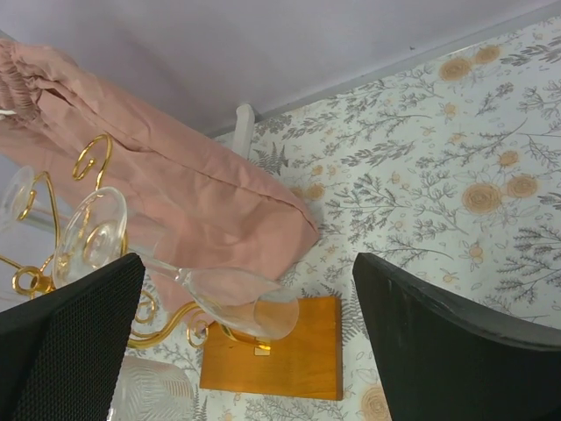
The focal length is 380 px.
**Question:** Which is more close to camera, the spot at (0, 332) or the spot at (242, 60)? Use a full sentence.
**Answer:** Between the spot at (0, 332) and the spot at (242, 60), the lens is nearest to the spot at (0, 332).

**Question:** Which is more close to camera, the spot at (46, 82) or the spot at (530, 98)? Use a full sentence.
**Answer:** Between the spot at (46, 82) and the spot at (530, 98), the lens is nearest to the spot at (46, 82).

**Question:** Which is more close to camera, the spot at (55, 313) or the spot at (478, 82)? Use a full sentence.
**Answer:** Between the spot at (55, 313) and the spot at (478, 82), the lens is nearest to the spot at (55, 313).

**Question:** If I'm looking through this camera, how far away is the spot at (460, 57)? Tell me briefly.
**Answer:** The spot at (460, 57) is at a depth of 21.6 inches.

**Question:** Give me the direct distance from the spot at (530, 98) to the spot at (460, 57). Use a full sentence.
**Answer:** The spot at (460, 57) lies at a distance from the spot at (530, 98) of about 4.7 inches.

